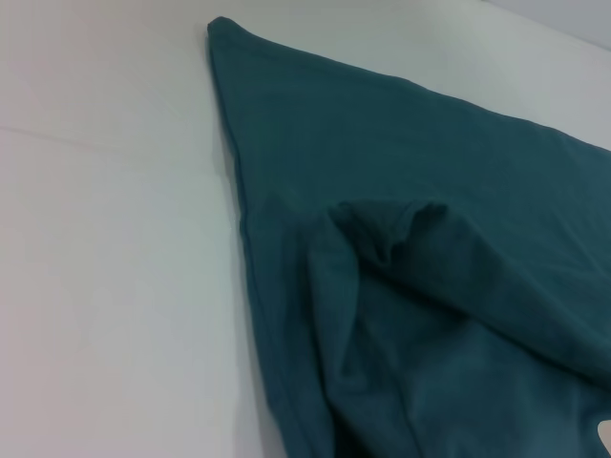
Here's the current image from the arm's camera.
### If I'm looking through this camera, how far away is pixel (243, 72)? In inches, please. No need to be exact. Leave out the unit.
16

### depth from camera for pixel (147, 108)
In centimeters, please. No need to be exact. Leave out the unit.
34

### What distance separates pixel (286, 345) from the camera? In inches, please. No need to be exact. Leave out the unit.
10

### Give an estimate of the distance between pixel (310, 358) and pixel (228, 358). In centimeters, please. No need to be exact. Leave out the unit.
4

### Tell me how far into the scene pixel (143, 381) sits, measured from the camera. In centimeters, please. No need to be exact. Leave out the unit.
22

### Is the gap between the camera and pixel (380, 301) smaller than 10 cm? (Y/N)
N

